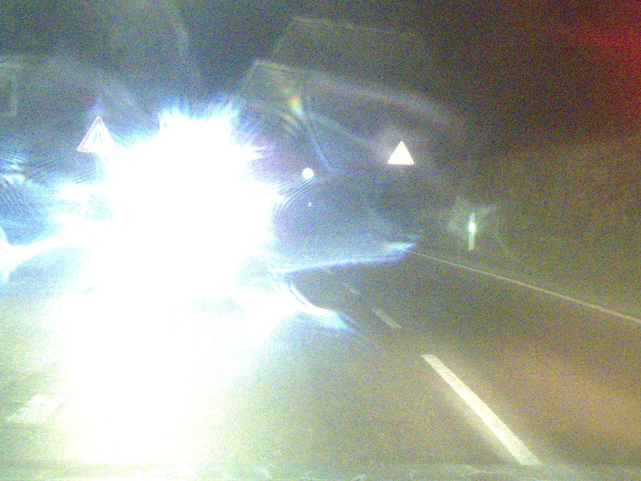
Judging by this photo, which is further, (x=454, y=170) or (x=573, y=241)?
(x=454, y=170)

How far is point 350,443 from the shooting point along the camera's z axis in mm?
9450

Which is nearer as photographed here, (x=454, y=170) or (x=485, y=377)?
(x=485, y=377)

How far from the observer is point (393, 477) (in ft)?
27.9

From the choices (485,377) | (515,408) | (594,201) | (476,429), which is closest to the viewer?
(476,429)

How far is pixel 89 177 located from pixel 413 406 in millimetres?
21476

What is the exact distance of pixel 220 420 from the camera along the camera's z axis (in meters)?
10.6

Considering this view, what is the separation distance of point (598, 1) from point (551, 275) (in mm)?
17023

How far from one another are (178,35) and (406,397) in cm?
2092

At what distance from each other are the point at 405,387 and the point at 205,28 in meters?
20.3

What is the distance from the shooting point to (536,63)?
48257 mm

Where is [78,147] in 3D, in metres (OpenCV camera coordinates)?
(-4.96, -1.89, 31.70)

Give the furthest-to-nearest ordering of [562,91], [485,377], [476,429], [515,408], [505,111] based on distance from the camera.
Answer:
1. [505,111]
2. [562,91]
3. [485,377]
4. [515,408]
5. [476,429]

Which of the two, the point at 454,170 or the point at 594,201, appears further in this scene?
the point at 454,170

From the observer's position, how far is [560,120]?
48.1m

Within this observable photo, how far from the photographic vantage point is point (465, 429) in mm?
10326

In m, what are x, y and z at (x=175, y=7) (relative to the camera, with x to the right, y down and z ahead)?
(-2.97, -4.74, 31.70)

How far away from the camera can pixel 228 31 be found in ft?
104

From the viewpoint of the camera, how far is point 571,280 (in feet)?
85.3

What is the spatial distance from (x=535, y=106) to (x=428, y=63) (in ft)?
12.5

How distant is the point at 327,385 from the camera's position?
41.9ft

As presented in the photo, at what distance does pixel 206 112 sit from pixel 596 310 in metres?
13.0

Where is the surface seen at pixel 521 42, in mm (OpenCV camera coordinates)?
(6262, -6125, 48003)
